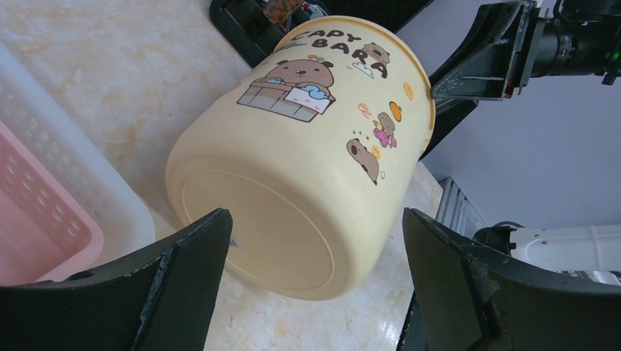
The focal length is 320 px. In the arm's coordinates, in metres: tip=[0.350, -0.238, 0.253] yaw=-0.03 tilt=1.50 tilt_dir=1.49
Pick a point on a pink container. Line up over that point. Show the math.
Pink container: pixel (50, 234)
Going straight down, the gripper lands at: (172, 307)
Offset right in the picture ~ -0.115 m
Offset up in the picture ~ 0.041 m
Picture right, in the arm's axes = (cos(yaw), sin(yaw)) = (cos(-0.03), sin(-0.03)) = (1.000, -0.030)
Picture up, in the arm's axes = (-sin(yaw), cos(yaw)) = (0.030, 1.000)
Move = offset right * picture right + offset up * picture up = -0.115 * (1.000, -0.030) + 0.041 * (0.030, 1.000) = (-0.114, 0.044) m
New position = tip + move = (0.350, -0.238) + (-0.114, 0.044) = (0.236, -0.194) m
Length of the move = sqrt((-0.114)**2 + 0.044**2) = 0.122 m
Lined up before the move (within 0.02 m)? 0.122 >= 0.02, so no
